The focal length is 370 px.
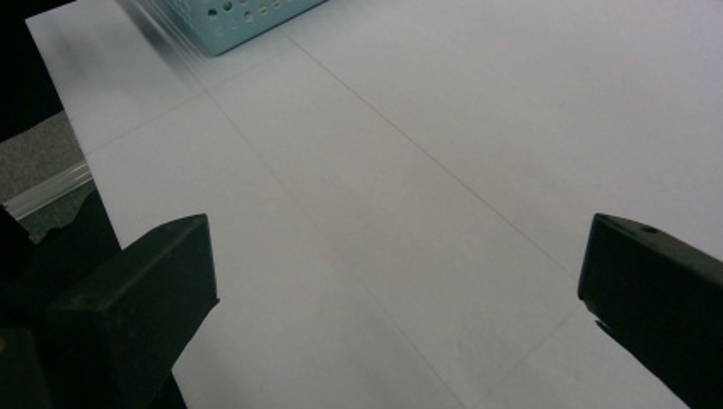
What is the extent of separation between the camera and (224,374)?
19.3cm

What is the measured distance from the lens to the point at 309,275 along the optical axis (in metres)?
0.22

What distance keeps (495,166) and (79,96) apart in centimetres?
35.8

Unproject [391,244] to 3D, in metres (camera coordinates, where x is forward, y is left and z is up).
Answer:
(0.223, -0.018, -0.024)

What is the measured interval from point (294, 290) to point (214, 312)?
4.7cm

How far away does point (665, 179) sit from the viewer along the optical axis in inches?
9.05

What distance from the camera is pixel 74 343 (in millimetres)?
55

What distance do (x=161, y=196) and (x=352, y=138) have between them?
0.14 m

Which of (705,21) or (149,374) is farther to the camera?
(705,21)

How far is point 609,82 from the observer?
281 mm

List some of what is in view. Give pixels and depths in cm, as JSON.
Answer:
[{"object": "basket", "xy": [242, 17], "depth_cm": 33.0}]

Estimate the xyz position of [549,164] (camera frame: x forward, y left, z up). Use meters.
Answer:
(0.245, -0.125, 0.026)

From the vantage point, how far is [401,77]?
0.30m

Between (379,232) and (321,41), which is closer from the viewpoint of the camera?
(379,232)

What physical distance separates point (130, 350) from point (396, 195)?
0.639 ft

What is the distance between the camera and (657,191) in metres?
0.23

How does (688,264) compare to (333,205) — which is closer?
(688,264)

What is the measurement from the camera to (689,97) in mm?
264
